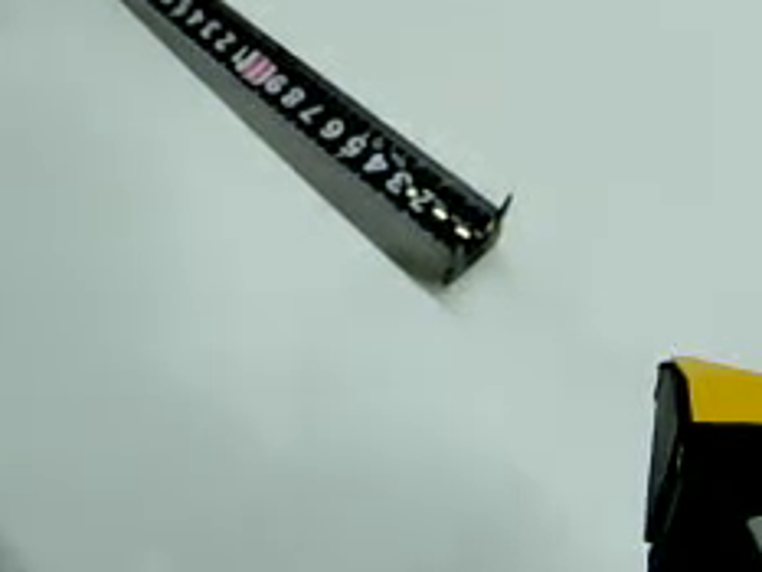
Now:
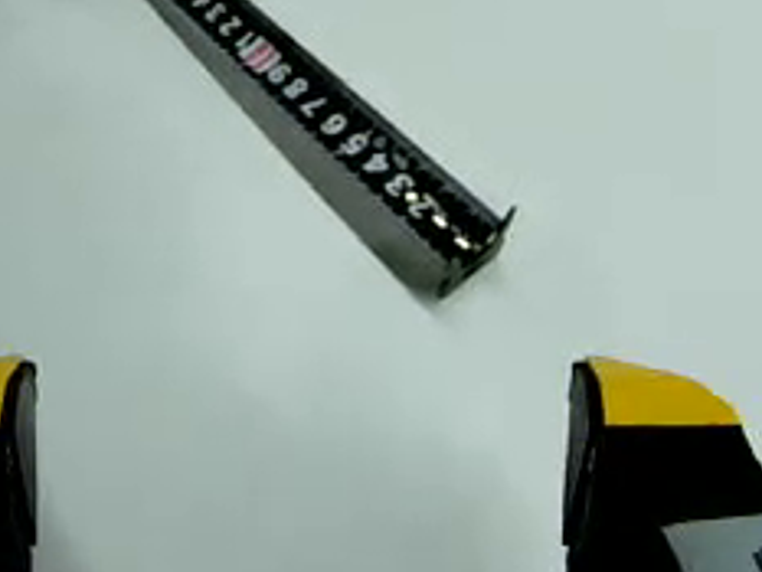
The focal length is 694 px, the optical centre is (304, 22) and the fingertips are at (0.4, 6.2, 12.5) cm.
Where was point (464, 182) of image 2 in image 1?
[461, 176]
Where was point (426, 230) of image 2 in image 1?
[429, 223]
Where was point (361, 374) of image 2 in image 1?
[377, 366]
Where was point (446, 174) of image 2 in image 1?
[443, 170]
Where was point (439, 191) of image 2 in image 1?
[438, 186]
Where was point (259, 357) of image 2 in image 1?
[256, 359]
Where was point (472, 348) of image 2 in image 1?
[481, 337]
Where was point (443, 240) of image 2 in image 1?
[445, 231]
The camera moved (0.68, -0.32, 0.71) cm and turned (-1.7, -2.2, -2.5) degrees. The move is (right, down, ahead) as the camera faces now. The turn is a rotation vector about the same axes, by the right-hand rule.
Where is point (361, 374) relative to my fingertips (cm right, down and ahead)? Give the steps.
Same point in image 1: (377, 366)
Lens distortion: noticeable, but triangulation still works here
With the camera's turn undone = (377, 366) rotated by (1.7, 2.2, 2.5) degrees = (388, 346)
Parallax in y = 346 - 374 = -28 px
Pixels from centre = 346 - 22 = 324 px
Depth = (focal length · move down - pixels from centre · move ahead) / parallax = (694 · (-0.32) - 324 · 0.71) / (-28) = (-222.08 - 230.04) / (-28) = -452.12 / (-28) = 16.1 cm
Right of the camera ≈ 1.4 cm
Down from the camera ≈ 9.0 cm
From the fingertips = (right, down, depth) - fingertips = (1.4, 9.0, 16.1) - (0.4, 6.2, 12.5) = (1.0, 2.8, 3.6) cm
Between the fingers? no
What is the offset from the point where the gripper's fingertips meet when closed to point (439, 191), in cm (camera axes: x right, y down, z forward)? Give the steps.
Same point in image 1: (438, 186)
Lens distortion: small
With the camera's turn undone = (438, 186) rotated by (1.7, 2.2, 2.5) degrees = (458, 172)
Parallax in x = 458 - 439 = 19 px
Pixels from centre = 458 - 304 = 154 px
Depth = (focal length · move right - pixels from centre · move ahead) / parallax = (694 · 0.68 - 154 · 0.71) / 19 = (471.92 - 109.34) / 19 = 362.58 / 19 = 19.1 cm
Right of the camera ≈ 3.8 cm
Down from the camera ≈ 4.8 cm
From the fingertips = (right, down, depth) - fingertips = (3.8, 4.8, 19.1) - (0.4, 6.2, 12.5) = (3.4, -1.4, 6.6) cm
Between the fingers? no
